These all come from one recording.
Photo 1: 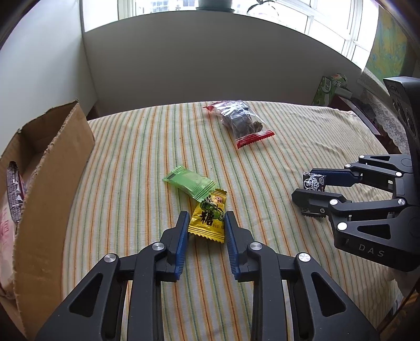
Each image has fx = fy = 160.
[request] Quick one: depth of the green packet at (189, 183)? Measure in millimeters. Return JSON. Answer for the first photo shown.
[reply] {"value_mm": 138}
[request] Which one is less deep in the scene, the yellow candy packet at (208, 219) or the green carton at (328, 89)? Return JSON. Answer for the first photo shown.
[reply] {"value": "yellow candy packet"}
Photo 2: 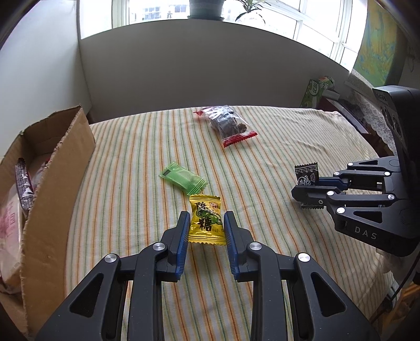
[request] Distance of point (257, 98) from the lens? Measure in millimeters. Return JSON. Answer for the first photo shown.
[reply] {"value_mm": 681}
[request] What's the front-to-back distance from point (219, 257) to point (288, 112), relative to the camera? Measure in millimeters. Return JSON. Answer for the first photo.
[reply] {"value_mm": 128}
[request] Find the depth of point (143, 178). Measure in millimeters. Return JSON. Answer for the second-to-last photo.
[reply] {"value_mm": 147}
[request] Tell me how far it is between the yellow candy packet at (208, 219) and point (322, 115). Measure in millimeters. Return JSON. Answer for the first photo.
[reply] {"value_mm": 311}
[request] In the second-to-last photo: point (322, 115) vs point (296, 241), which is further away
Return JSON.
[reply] {"value": "point (322, 115)"}
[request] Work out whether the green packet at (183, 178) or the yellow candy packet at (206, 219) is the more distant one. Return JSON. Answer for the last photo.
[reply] {"value": "green packet"}
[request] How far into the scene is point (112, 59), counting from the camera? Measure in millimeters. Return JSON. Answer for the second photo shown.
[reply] {"value_mm": 414}
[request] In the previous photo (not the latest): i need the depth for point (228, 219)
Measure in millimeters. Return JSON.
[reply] {"value_mm": 109}
